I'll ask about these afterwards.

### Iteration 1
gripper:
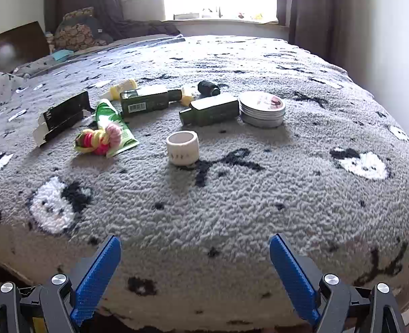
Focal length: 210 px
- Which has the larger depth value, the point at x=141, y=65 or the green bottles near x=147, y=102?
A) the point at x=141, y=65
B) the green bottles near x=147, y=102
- A
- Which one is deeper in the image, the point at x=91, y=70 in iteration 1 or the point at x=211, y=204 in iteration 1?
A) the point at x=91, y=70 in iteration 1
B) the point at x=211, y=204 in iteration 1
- A
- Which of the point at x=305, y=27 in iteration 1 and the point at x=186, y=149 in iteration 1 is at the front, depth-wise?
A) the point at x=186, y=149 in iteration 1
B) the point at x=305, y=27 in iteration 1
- A

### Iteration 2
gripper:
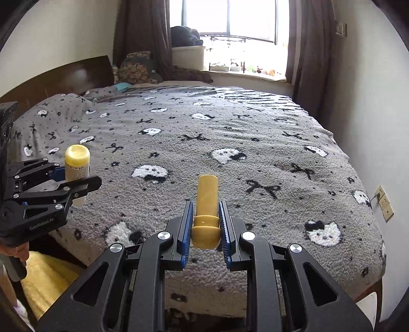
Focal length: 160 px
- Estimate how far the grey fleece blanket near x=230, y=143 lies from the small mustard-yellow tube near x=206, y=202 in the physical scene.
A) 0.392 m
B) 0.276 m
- A
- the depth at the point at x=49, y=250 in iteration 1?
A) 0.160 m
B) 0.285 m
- A
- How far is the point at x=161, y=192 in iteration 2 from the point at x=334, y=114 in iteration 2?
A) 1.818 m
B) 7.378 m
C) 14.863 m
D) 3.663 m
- A
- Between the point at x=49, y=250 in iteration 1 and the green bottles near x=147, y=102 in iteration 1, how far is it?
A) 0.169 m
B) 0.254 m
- B
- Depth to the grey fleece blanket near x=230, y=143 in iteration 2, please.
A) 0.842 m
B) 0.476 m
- B
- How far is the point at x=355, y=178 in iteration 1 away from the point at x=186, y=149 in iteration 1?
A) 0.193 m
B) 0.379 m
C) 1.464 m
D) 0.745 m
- A
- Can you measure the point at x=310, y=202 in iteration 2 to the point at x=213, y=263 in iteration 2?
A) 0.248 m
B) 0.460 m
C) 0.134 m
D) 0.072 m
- A
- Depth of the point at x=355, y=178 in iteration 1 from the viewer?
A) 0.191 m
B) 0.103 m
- A
